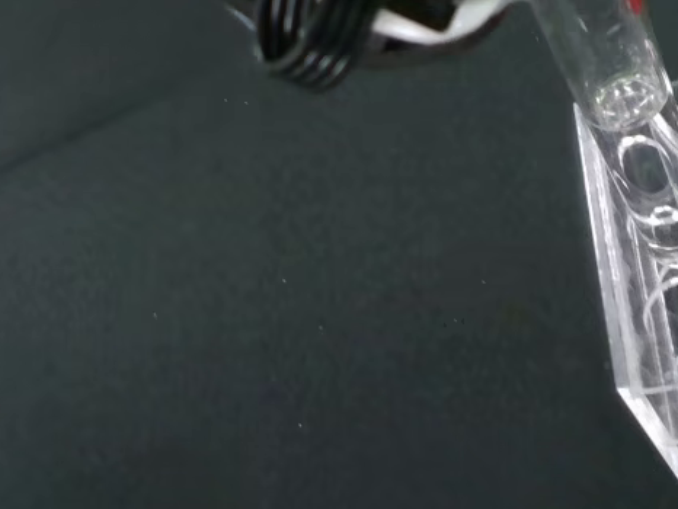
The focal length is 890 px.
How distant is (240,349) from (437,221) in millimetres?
92

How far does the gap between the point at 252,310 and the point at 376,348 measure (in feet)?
0.201

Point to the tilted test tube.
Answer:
[603, 31]

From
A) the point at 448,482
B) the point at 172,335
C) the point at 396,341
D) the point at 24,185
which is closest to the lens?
the point at 448,482

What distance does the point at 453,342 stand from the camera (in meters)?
0.306

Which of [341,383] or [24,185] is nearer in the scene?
[341,383]

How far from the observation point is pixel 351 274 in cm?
34.1

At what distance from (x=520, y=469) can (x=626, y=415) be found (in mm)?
36

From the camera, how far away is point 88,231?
43.0 cm

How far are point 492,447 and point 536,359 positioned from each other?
3.1cm

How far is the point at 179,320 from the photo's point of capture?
37.4 centimetres

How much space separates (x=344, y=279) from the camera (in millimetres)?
341

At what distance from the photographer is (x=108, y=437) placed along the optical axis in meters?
0.364

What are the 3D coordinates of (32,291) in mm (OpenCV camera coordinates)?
(-146, 17, 429)

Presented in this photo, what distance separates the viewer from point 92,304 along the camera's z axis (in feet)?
1.327

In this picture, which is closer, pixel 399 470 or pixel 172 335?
pixel 399 470

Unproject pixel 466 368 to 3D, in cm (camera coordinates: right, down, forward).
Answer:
(4.3, 3.8, 29.9)

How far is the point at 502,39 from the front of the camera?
1.170 feet
